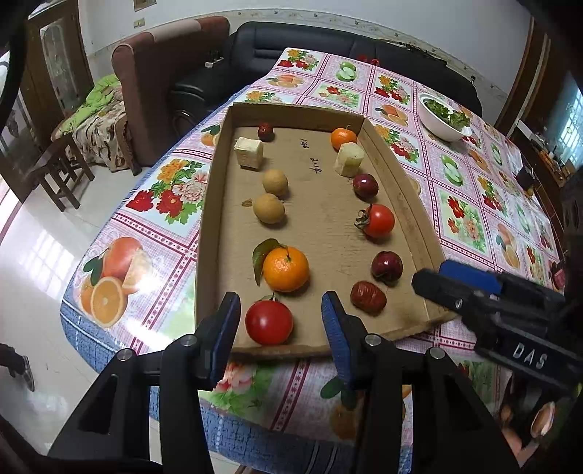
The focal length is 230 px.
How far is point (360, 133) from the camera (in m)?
0.31
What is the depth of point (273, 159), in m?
0.26
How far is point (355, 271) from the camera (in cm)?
19.0
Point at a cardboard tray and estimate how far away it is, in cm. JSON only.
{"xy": [323, 206], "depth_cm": 22.5}
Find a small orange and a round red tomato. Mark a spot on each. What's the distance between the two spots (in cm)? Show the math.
Small orange: at (286, 269), depth ≈ 15.5 cm
Round red tomato: at (268, 319), depth ≈ 13.6 cm
Offset in the image plane ≈ 3.2 cm
Depth offset = 15.5 - 13.6 = 1.9 cm
Distance = √(offset in the image plane² + depth offset²) = √(3.2² + 1.9²) = 3.7 cm
